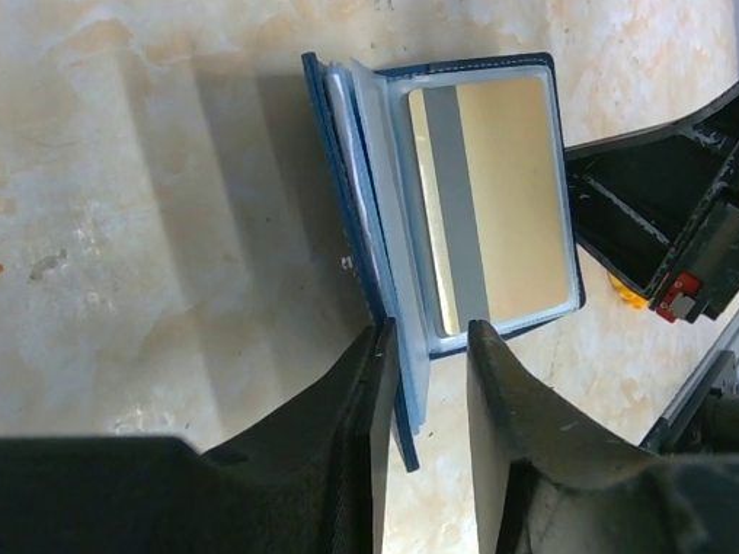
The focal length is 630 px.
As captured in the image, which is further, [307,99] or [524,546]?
[307,99]

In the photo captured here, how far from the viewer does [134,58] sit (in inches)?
5.98

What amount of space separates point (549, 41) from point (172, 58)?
21.2 centimetres

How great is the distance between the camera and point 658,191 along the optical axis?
22.8cm

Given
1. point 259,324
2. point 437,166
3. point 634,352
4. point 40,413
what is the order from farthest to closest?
point 634,352, point 437,166, point 259,324, point 40,413

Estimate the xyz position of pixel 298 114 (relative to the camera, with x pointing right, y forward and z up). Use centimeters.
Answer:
(-2.1, 18.9, 4.9)

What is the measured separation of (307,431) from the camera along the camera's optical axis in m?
0.084

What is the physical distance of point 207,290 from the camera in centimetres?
16.8

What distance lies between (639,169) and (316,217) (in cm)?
12.6

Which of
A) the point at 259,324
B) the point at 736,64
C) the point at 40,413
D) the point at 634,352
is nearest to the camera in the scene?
the point at 40,413

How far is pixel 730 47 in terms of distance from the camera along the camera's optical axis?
593 millimetres

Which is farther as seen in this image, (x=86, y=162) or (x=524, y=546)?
(x=86, y=162)

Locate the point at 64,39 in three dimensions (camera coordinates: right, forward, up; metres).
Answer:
(-0.066, 0.141, 0.052)

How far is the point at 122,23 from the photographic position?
0.150m

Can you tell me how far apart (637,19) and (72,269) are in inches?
15.49

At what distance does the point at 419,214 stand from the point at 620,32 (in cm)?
25.7

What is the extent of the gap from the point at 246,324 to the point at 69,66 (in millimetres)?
76

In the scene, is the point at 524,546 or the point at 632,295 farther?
the point at 632,295

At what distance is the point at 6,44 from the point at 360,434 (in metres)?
0.107

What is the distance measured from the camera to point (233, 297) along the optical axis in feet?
0.570

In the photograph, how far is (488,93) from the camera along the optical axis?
213 millimetres

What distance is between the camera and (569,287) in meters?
0.238

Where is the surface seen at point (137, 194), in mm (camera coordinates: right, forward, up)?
(-54, 153, 20)
